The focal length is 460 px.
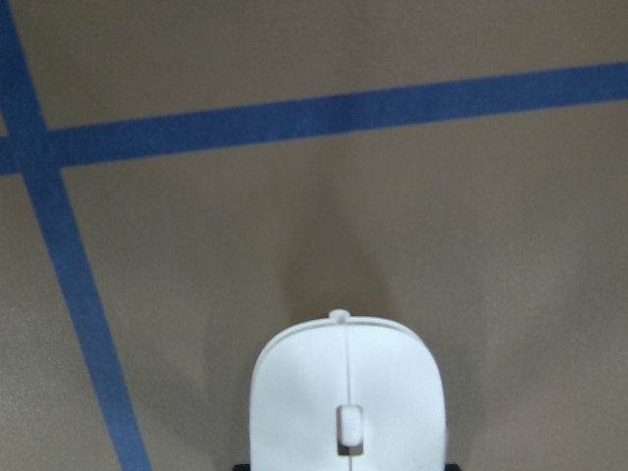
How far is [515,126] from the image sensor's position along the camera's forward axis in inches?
5.02

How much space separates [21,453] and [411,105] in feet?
0.551

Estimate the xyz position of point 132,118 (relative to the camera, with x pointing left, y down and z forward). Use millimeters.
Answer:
(47, -31, 118)

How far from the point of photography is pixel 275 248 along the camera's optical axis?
0.134 m

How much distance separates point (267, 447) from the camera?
0.126 metres

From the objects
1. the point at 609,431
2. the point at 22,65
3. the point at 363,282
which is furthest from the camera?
the point at 609,431

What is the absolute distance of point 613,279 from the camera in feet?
0.485

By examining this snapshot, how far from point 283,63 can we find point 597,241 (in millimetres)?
110

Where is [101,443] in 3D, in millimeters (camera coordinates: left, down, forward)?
(72, 69, 153)

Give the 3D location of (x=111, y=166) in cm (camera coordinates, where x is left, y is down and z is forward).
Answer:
(5.4, -1.9, 12.2)

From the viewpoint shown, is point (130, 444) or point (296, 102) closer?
point (296, 102)

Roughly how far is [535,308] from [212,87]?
120mm

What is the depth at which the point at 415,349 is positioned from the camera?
12.7 cm

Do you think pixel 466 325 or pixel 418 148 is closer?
pixel 418 148

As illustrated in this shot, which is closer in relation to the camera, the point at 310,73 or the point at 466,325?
the point at 310,73

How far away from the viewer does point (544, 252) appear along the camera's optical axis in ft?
0.467

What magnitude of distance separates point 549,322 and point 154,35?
146 mm

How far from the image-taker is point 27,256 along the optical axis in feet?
0.422

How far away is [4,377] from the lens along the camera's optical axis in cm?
14.1

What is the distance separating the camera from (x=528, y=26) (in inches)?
4.67

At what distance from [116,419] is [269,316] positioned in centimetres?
6.3

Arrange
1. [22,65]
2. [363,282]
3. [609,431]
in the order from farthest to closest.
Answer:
[609,431], [363,282], [22,65]

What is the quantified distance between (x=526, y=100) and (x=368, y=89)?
1.74 inches
